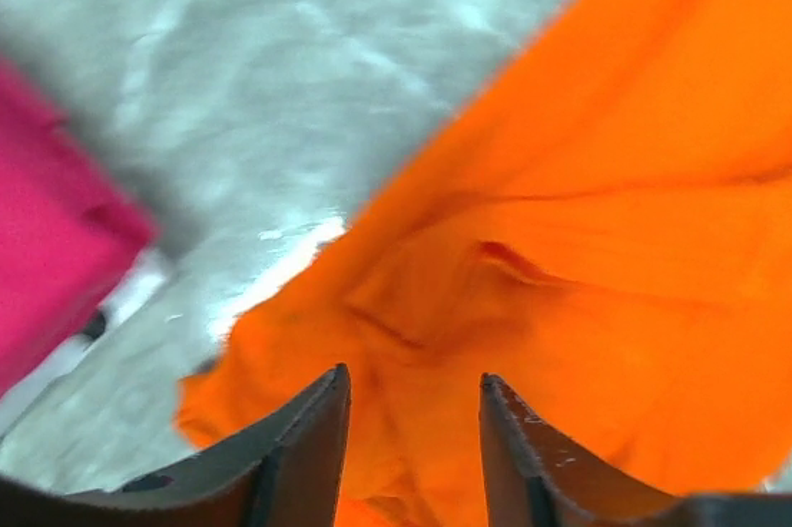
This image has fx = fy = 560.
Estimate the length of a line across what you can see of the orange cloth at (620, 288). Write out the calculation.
Real span: about 19.9 cm
Endpoints: (458, 118), (784, 461)
Apparent span = sqrt((784 - 458)^2 + (461 - 118)^2) = 473 px
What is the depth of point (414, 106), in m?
0.21
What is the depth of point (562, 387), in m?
0.22
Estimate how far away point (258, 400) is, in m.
0.20
